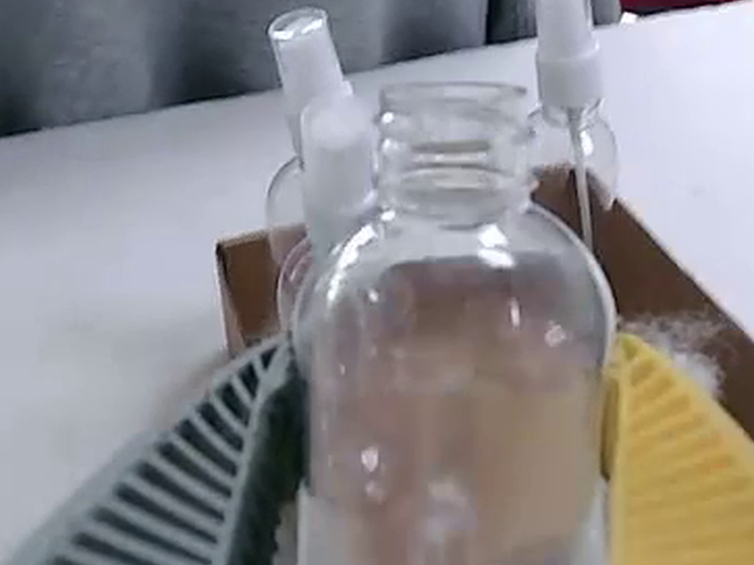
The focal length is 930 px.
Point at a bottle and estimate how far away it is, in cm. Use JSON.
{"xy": [455, 325], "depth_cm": 10.9}
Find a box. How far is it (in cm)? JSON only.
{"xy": [649, 283], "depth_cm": 36.2}
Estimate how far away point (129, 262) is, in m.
0.42
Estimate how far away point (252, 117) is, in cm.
51.8
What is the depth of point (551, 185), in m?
0.35
